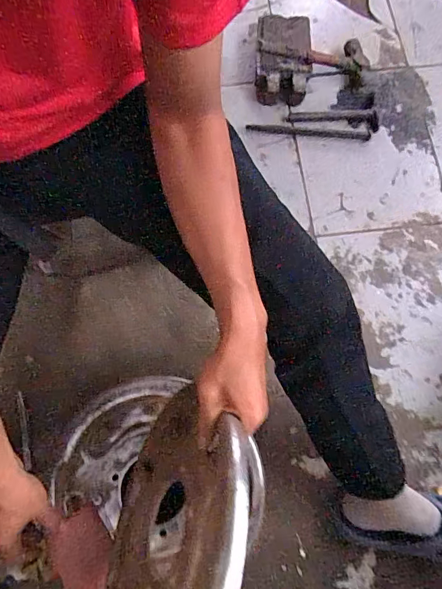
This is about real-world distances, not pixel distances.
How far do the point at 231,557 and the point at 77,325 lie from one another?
1.892ft

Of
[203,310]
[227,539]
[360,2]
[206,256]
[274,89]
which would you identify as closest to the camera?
[227,539]

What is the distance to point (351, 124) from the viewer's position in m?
0.887

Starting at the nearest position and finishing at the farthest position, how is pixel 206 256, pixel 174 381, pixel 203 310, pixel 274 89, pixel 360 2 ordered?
pixel 206 256 < pixel 174 381 < pixel 203 310 < pixel 274 89 < pixel 360 2

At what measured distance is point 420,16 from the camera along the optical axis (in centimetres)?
96.0

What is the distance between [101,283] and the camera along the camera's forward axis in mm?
800

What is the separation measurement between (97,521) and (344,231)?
2.254 feet

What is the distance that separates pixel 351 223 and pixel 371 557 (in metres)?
0.627

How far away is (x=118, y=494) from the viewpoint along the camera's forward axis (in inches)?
21.80

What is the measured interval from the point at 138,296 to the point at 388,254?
52.8cm

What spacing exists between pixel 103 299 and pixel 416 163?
0.732 metres

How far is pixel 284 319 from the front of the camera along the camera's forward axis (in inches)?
20.79

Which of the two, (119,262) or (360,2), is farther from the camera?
(360,2)

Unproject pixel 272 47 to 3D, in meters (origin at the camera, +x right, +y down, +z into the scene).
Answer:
(0.110, -0.530, 0.847)

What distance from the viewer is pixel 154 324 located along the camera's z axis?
0.795m

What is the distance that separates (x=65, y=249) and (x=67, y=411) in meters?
0.312

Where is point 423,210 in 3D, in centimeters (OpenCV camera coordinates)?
(43.0, -17.9, 83.9)

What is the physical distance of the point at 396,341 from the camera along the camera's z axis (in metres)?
0.779

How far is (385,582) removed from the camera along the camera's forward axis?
0.665 m

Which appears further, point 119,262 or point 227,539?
point 119,262

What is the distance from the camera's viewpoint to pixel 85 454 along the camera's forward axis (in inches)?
22.11

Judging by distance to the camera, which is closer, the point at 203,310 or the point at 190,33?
the point at 190,33

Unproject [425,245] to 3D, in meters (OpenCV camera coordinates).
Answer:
(0.429, -0.103, 0.827)
